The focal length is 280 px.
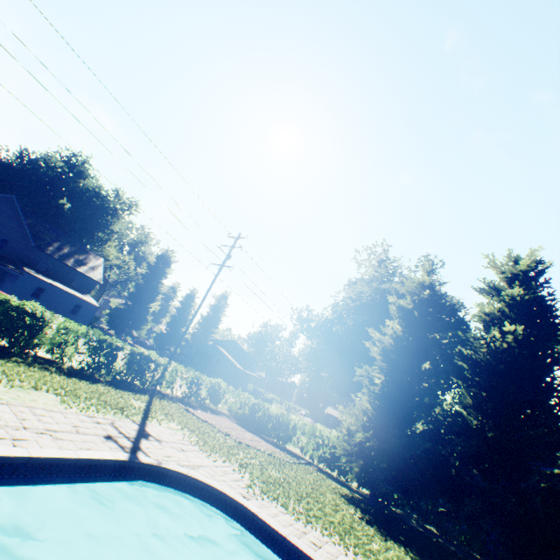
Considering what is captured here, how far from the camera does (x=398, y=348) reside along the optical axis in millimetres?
14578

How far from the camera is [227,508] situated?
6711 millimetres

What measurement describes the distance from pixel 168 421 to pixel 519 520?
507 inches

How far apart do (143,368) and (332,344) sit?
21.1m

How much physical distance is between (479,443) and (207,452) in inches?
420

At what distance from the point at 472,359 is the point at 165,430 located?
43.1 feet

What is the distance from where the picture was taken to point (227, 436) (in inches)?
506

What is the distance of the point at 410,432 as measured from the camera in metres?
13.0

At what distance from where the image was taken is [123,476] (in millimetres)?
6211

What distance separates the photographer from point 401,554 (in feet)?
26.3

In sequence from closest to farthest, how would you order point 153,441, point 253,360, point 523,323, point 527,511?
point 153,441 → point 527,511 → point 523,323 → point 253,360

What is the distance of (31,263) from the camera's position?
38.5 meters

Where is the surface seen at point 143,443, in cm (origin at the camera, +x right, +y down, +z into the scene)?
(-373, 444, 762)

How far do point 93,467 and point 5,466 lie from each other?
1.54 metres

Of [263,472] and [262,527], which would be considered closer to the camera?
[262,527]

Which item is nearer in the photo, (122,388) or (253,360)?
(122,388)

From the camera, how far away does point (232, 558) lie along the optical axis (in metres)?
6.24

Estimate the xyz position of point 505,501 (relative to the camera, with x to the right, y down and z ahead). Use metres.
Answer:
(7.95, 7.83, 9.88)

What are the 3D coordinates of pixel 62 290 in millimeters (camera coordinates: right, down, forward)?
(-29267, 1354, 37688)

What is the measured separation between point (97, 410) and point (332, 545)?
7.31 meters

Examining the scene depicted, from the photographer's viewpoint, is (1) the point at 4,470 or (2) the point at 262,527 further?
(2) the point at 262,527

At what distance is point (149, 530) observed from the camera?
253 inches

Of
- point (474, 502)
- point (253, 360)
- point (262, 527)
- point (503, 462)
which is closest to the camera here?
point (262, 527)
